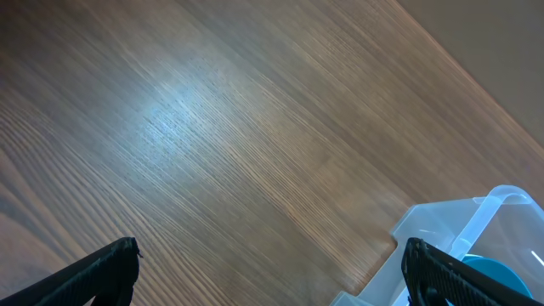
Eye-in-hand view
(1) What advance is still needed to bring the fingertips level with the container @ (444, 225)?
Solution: Around 21.2 cm to go.
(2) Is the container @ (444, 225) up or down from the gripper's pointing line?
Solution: Move the gripper down.
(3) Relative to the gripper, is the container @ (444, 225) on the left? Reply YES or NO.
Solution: NO.
